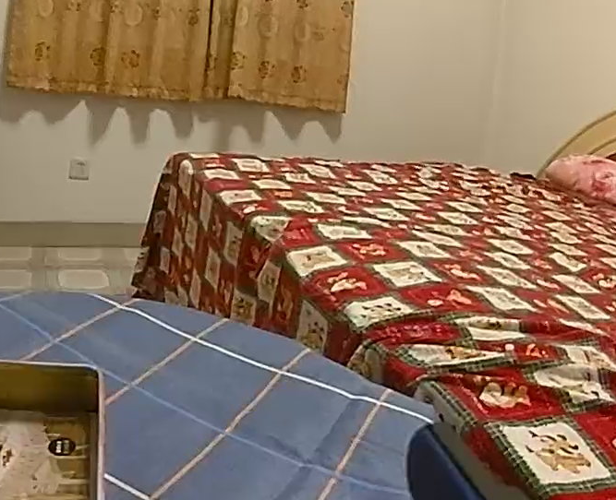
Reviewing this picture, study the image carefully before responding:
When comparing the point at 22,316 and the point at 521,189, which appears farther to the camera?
the point at 521,189

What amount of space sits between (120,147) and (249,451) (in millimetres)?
2156

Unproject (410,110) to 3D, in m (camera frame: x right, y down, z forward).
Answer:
(0.553, -0.713, 2.855)

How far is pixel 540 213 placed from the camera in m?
1.560

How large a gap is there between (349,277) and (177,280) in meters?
0.789

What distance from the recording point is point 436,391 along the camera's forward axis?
532 millimetres

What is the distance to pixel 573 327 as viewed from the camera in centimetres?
65.1

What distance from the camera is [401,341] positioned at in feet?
2.008

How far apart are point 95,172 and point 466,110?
6.527ft

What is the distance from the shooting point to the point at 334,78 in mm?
2552

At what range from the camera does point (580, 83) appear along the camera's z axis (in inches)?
95.78

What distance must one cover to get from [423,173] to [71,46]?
1431 millimetres

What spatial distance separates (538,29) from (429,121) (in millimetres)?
802

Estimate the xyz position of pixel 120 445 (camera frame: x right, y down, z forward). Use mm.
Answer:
(-124, 135, 357)

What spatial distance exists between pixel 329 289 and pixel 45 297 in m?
0.367

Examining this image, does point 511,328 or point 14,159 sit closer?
point 511,328

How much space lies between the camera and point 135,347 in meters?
0.476

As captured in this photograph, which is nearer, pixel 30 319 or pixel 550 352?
pixel 30 319

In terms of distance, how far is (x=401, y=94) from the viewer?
279.5 centimetres

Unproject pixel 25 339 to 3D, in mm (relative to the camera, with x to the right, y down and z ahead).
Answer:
(-244, 79, 446)

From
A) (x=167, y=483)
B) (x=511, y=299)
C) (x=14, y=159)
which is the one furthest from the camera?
(x=14, y=159)

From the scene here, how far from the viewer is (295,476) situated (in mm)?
362

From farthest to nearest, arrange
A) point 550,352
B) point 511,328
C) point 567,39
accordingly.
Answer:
point 567,39, point 511,328, point 550,352
